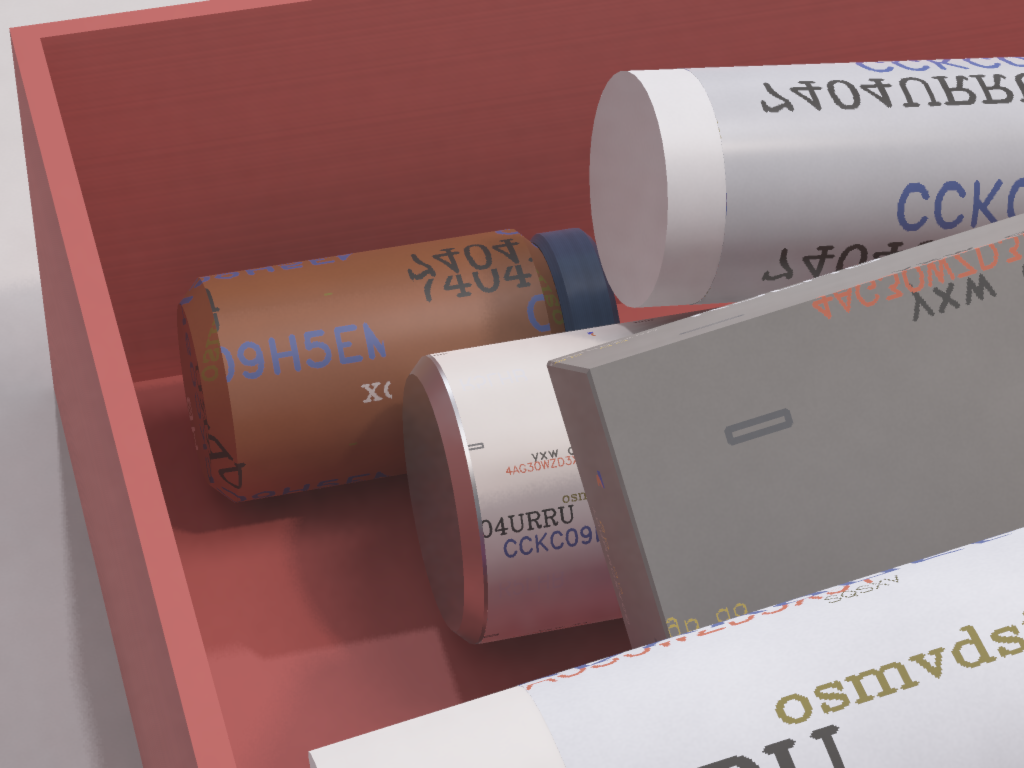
In terms of distance to the camera, between the jar at column 353, row 345 and pixel column 893, row 385 the larger belongs to the jar at column 353, row 345.
Seen from the camera, pixel column 362, row 272 lies at a depth of 0.808 meters.
Between pixel column 857, row 443 and pixel column 902, row 47, the one closer to the camera is pixel column 857, row 443.
In this photo, of pixel column 655, row 742 and pixel column 383, row 633, the more distant one is pixel column 383, row 633.
Along the camera's viewing axis, pixel column 645, row 278 is 0.753 meters out.
